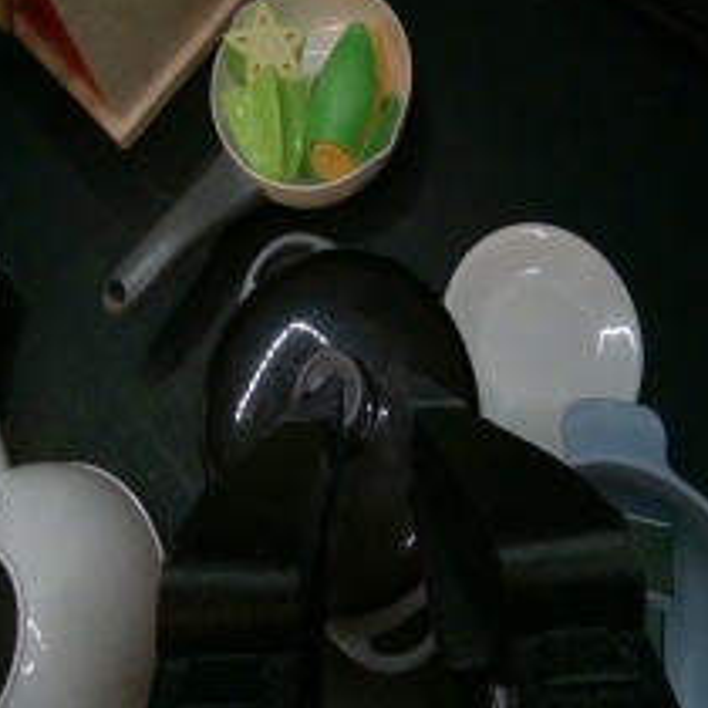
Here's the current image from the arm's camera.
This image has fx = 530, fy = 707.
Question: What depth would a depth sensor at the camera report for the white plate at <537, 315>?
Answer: 27.2 centimeters.

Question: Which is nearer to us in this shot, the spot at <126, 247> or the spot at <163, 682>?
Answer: The spot at <163, 682>.

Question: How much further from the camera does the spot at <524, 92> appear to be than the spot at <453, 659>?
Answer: 20.9 centimeters.

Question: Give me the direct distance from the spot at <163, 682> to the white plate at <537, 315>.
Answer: 23.8 centimeters.

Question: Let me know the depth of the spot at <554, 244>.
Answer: 27.9 centimeters.

